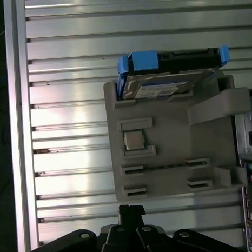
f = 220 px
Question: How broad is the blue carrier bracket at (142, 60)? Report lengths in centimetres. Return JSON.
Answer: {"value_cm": 2.6}

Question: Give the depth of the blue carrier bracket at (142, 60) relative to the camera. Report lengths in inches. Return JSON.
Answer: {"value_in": 8.7}

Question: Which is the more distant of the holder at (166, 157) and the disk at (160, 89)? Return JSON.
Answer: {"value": "holder"}

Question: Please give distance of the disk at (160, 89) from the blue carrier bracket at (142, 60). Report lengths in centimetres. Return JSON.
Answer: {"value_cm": 8.4}

